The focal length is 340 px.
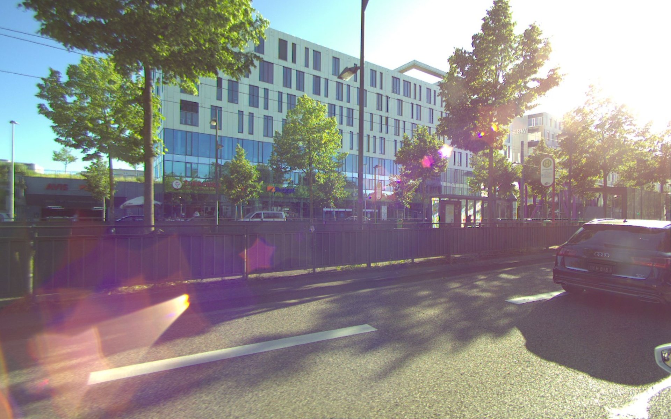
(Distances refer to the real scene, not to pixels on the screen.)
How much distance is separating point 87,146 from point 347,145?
41.2 m

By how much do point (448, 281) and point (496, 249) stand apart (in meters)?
4.33

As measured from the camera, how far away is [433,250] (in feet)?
29.8

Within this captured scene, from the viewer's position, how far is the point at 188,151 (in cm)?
3991

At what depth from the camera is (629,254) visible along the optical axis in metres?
4.75

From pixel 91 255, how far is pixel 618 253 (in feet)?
24.5

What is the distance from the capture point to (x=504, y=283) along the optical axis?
7.43 m

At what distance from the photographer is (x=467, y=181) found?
3299 cm

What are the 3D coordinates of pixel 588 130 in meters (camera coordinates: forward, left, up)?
(16.64, -12.13, 3.80)

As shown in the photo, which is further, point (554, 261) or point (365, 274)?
point (365, 274)

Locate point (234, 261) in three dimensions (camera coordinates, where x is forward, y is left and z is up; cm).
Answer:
(602, 181, -83)

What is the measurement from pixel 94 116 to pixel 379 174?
4626cm

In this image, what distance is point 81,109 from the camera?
14.5 meters

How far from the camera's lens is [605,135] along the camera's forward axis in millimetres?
16176

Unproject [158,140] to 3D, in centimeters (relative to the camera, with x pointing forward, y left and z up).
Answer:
(605, 317, 121)

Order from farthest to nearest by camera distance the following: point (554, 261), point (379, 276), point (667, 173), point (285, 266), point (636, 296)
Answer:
point (667, 173), point (379, 276), point (285, 266), point (554, 261), point (636, 296)

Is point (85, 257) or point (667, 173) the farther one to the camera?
point (667, 173)

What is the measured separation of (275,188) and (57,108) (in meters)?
32.4

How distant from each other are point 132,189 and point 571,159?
165 ft

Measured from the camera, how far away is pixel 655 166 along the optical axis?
21.4m

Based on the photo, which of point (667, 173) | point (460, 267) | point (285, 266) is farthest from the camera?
point (667, 173)

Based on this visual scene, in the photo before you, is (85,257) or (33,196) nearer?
(85,257)

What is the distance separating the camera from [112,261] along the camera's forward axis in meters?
4.95
